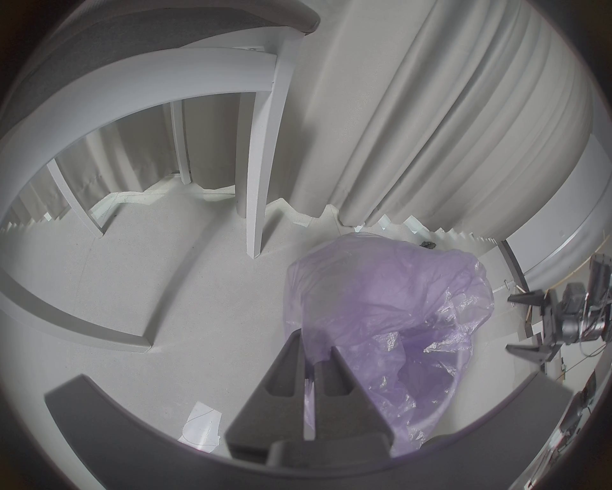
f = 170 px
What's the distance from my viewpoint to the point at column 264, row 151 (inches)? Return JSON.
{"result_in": 7.5}
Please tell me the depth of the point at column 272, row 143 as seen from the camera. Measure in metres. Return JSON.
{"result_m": 0.191}
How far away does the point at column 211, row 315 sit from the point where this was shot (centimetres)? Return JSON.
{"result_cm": 31.0}
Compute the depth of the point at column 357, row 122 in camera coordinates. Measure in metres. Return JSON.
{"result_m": 0.285}
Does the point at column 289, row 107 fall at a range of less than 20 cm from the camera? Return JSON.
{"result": false}
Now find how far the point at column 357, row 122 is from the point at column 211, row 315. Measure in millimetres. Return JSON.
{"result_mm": 511}
